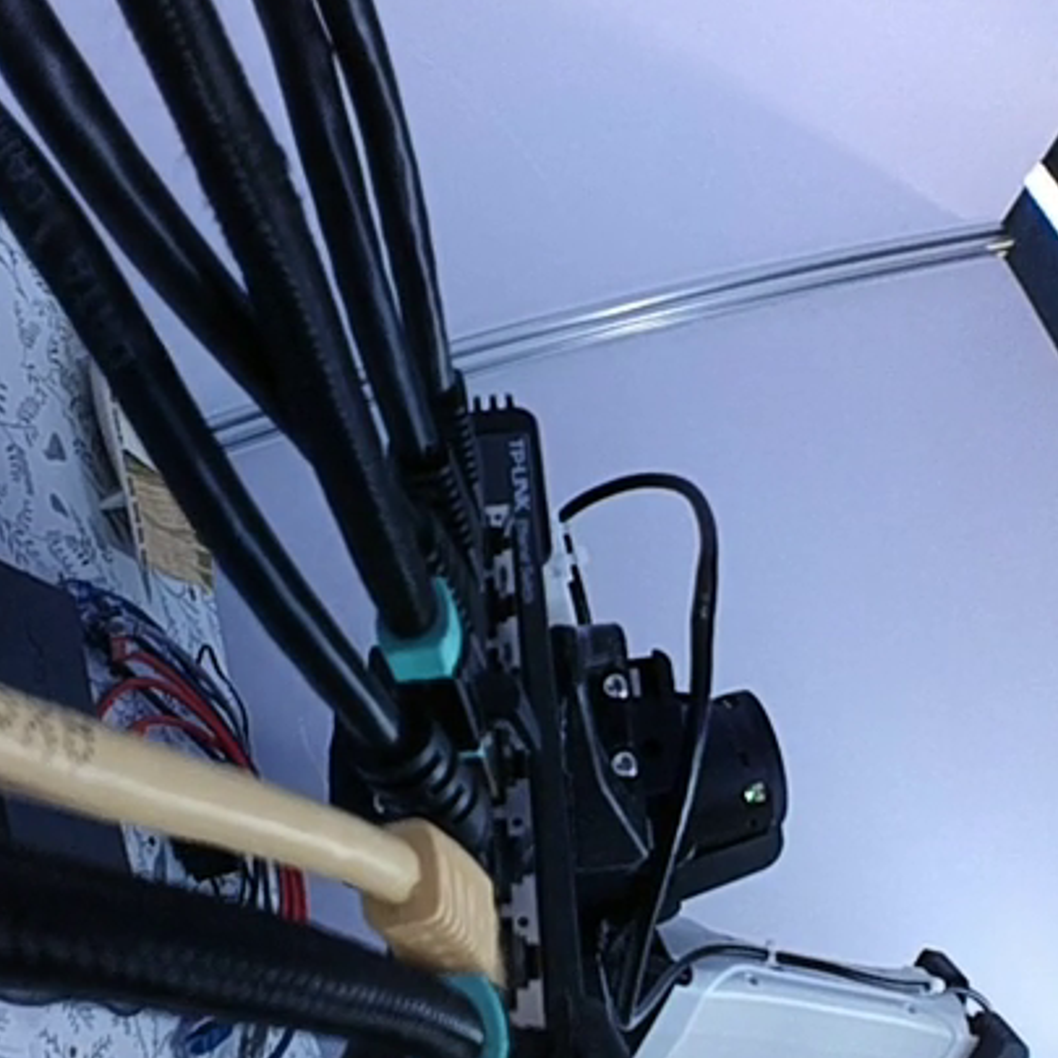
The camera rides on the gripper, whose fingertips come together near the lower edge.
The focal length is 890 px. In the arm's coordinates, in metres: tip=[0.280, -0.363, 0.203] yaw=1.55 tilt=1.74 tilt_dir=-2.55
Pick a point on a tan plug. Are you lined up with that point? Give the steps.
Tan plug: pixel (448, 894)
Where the gripper would land, going straight down: left of the image
Gap right in the image ≈ -0.020 m (measured in the arm's xy plane; from this camera angle, the point appears right of the landing spot)
Gap up in the image ≈ -0.019 m
Image right, in the arm's axes = (cos(yaw), sin(yaw)) = (cos(1.55), sin(1.55)) = (0.021, 1.000)
Image up, in the arm's axes = (-sin(yaw), cos(yaw)) = (-1.000, 0.021)
Move = gap right × image right + gap up × image up = -0.020 × (0.021, 1.000) + (-0.019) × (-1.000, 0.021) = (0.019, -0.020) m
Goal = tip + move = (0.280, -0.363) + (0.019, -0.020) = (0.299, -0.383) m
Length of the move = √(0.019² + (-0.020)²) = 0.028 m
Lined up (within 0.02 m)? 0.028 ≥ 0.02, so no
